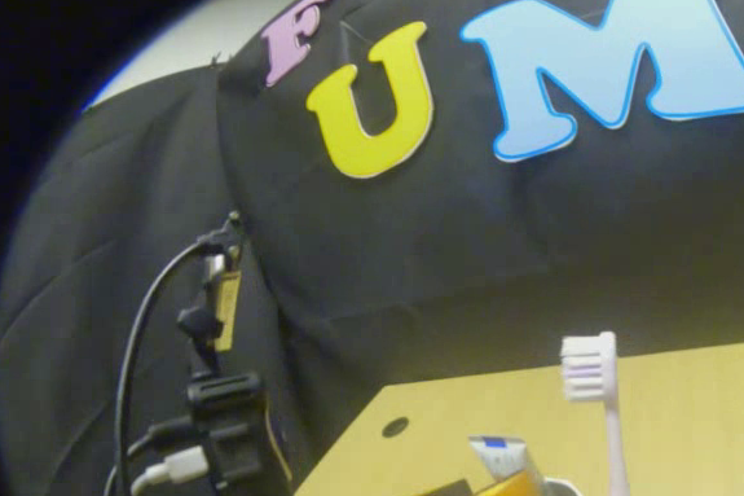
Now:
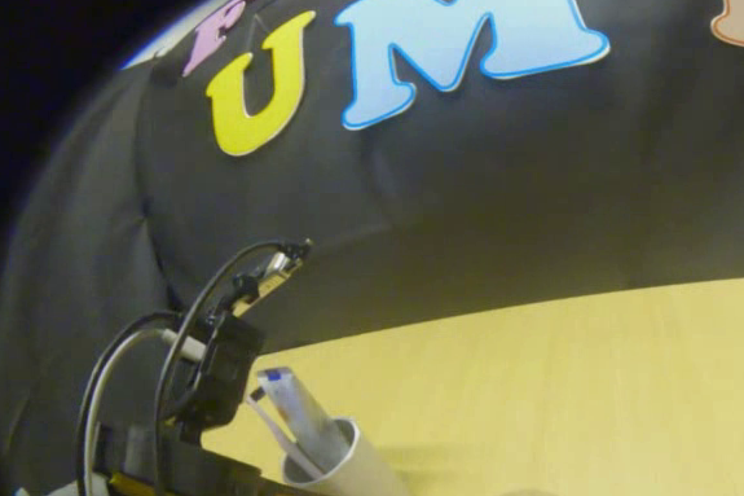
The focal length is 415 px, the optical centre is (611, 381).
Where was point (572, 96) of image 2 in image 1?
[740, 143]
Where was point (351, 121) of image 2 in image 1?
[504, 151]
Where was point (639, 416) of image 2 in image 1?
out of view
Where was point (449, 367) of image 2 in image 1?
[620, 412]
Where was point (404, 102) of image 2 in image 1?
[565, 136]
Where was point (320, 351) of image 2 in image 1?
[462, 385]
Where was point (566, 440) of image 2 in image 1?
out of view
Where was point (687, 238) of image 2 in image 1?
out of view
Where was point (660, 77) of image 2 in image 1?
out of view
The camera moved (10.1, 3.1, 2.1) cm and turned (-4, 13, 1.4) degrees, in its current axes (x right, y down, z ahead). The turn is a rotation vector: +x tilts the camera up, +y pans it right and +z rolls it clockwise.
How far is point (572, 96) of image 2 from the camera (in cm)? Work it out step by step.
In image 1: (740, 143)
Lens distortion: too large to triangulate
Depth by eye ~ 38.7 cm
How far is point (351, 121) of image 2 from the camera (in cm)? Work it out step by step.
In image 1: (504, 151)
Lens distortion: too large to triangulate
Depth by eye ~ 37.6 cm
